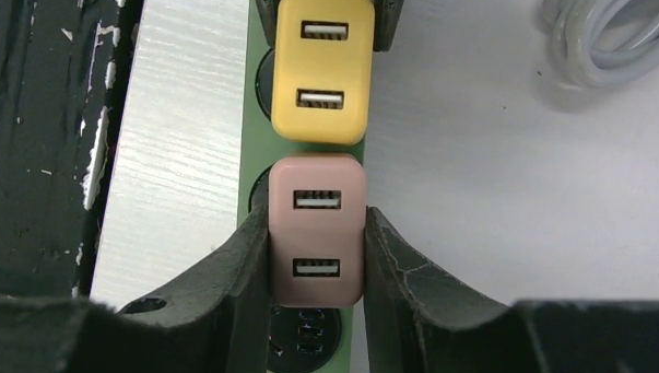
**Question:** What is the distance between the camera and the point at column 200, row 28? Roughly is fine. Say it as you would aloud.
**Answer:** twenty centimetres

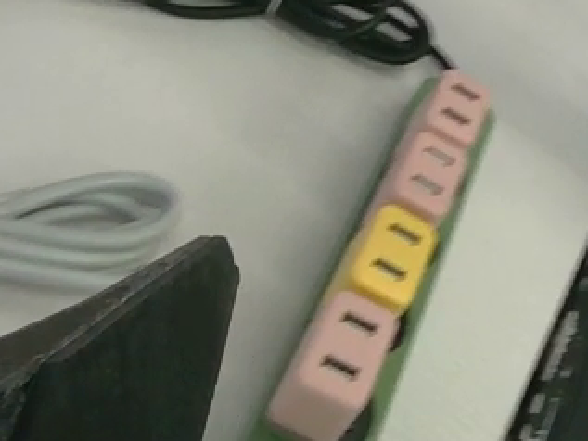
**Question:** What is the distance between the camera and the point at column 281, row 180? Roughly is fine. Say it as you would aloud.
**Answer:** forty centimetres

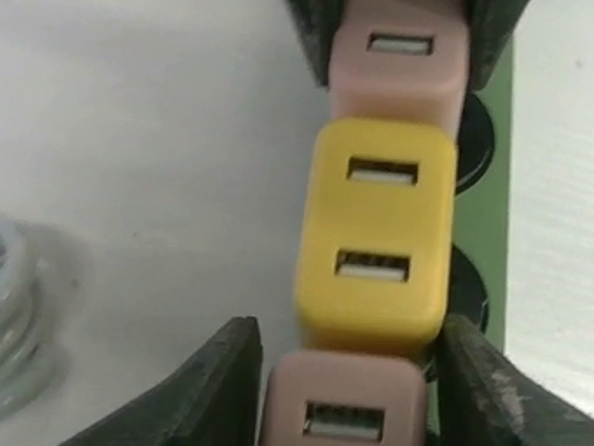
**Question:** What is the distance between the camera and the point at column 554, row 51? Roughly is fine. Say it as you would aloud.
**Answer:** twenty-three centimetres

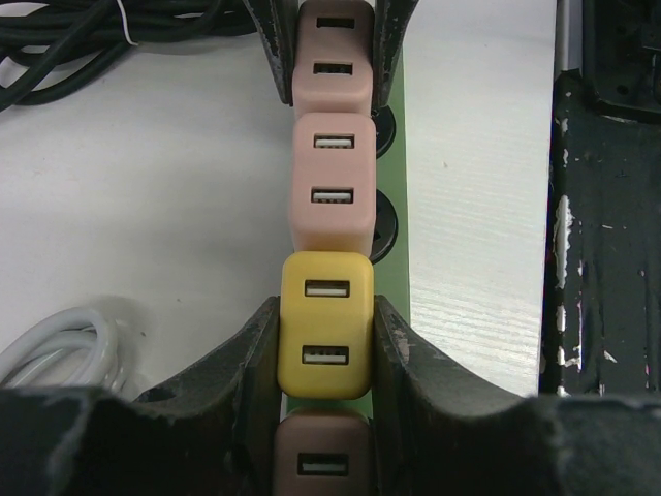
**Question:** What is the distance between the camera and the point at column 465, row 301? Roughly is fine. Say it as you would aloud.
**Answer:** twenty centimetres

